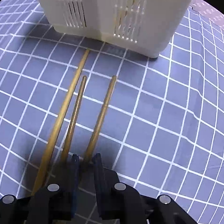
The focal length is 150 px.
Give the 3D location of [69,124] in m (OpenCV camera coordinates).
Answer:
(-0.039, 0.011, 0.132)

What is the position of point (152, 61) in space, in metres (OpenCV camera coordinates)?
(0.047, -0.056, 0.153)

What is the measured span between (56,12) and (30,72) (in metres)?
0.07

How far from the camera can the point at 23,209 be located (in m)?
0.05

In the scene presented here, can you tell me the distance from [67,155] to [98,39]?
0.428 feet

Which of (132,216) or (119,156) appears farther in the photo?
(119,156)

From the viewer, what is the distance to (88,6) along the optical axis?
105 mm

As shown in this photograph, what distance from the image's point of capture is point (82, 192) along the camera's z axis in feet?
0.39

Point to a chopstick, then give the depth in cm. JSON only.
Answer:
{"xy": [102, 110], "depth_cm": 13.7}

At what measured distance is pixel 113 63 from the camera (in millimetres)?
150

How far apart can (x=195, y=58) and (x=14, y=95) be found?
0.740 feet

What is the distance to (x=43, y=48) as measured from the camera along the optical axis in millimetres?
151

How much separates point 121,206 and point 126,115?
85 mm

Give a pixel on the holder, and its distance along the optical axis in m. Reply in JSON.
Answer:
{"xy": [109, 4], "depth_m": 0.097}

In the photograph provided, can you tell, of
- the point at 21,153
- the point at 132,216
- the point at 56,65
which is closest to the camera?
the point at 132,216

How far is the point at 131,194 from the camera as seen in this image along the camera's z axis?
7.2 centimetres

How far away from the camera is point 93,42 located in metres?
0.15

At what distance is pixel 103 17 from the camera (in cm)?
11.6
